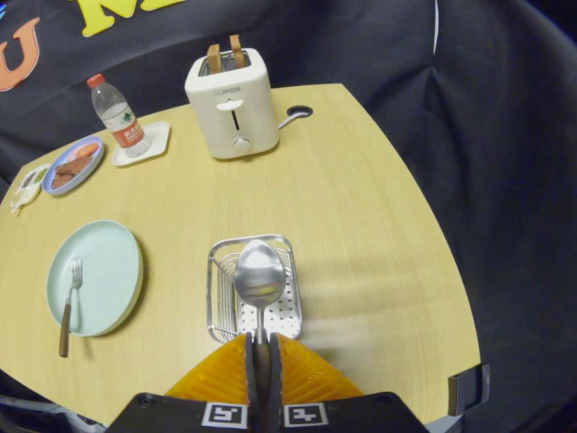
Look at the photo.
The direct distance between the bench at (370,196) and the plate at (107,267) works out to 16 inches.
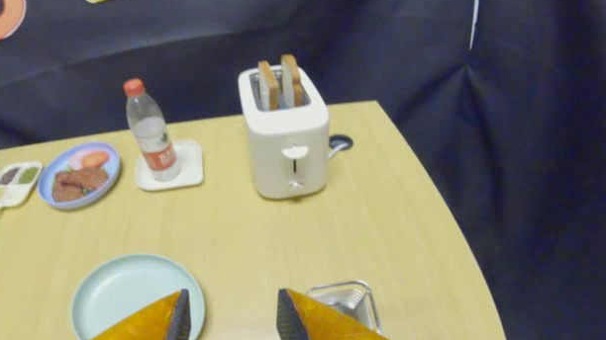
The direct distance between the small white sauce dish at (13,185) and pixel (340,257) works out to 28 inches.
